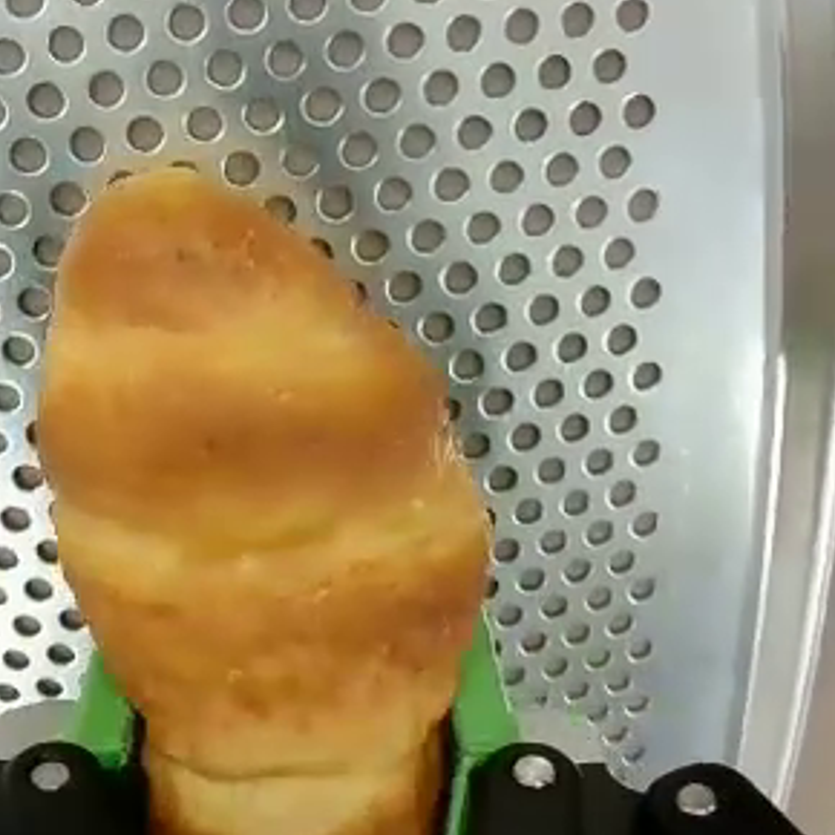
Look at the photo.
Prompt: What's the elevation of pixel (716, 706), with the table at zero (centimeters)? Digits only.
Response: 0.0

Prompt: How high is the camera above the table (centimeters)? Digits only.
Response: 14.0

